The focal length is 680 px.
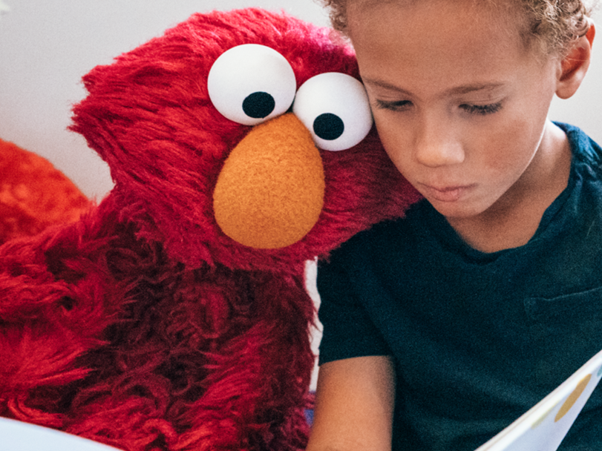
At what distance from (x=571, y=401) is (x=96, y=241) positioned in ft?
1.52

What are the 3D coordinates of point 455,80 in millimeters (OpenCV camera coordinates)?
(107, -100, 474)

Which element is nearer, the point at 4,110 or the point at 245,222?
the point at 245,222

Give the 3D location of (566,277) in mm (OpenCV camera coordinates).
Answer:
(233, 46, 594)

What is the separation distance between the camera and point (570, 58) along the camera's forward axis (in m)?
0.55

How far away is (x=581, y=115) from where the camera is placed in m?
0.87

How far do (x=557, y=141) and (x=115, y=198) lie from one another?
1.34 feet

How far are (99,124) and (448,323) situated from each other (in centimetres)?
36

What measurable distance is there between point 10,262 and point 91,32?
571 mm

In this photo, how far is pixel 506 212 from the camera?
0.62m

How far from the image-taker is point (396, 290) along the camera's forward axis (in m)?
0.66

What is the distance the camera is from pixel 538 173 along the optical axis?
2.03 ft

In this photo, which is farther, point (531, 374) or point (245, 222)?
point (531, 374)

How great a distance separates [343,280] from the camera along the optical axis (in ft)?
2.27

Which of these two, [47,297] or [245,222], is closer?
[245,222]

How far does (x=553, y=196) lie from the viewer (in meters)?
0.61

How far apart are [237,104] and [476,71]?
174 millimetres

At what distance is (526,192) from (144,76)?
0.35 meters

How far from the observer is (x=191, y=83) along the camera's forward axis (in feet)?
1.78

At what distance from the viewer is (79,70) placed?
1.11 meters

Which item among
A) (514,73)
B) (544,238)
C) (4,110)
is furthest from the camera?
(4,110)

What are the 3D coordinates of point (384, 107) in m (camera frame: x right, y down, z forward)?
(0.06, -0.09, 0.53)

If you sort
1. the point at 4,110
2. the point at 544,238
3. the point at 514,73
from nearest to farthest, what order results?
the point at 514,73
the point at 544,238
the point at 4,110
